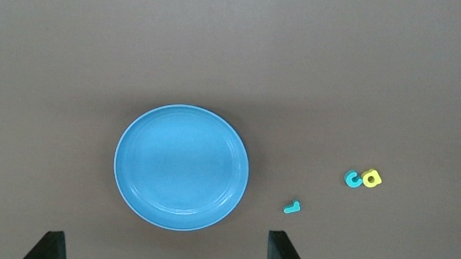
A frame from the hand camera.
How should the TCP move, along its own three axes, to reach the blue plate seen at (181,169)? Left: 0.2 cm, then down: 6.1 cm, then forward: 35.4 cm
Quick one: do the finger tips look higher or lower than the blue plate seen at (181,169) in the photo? Lower
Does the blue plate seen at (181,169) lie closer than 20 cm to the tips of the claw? No
